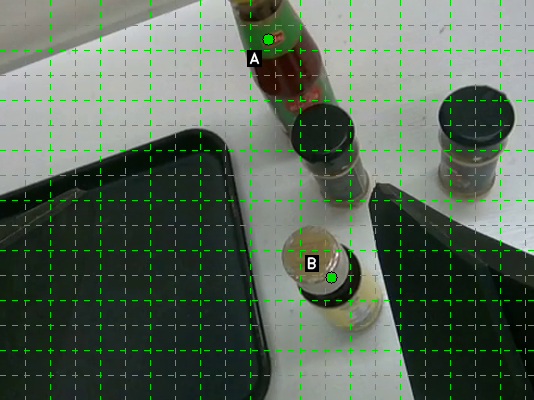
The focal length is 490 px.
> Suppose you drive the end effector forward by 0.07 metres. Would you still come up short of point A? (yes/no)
Yes.
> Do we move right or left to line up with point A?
right
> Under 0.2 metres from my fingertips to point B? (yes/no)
Yes.
